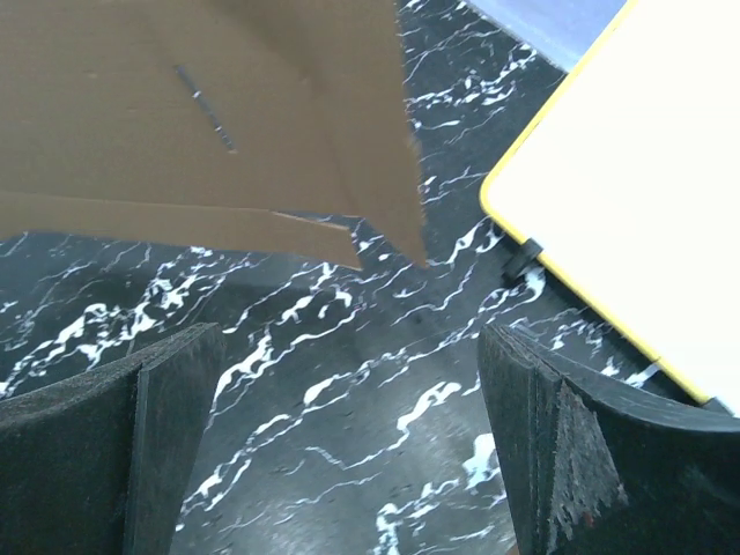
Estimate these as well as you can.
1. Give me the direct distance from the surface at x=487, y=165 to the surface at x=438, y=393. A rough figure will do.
Approximately 21 centimeters
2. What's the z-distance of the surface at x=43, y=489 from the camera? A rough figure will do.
Approximately 7 centimeters
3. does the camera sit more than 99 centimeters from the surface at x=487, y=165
Nope
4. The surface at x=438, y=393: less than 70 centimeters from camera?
Yep
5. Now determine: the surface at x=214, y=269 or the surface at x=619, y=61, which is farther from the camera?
The surface at x=214, y=269
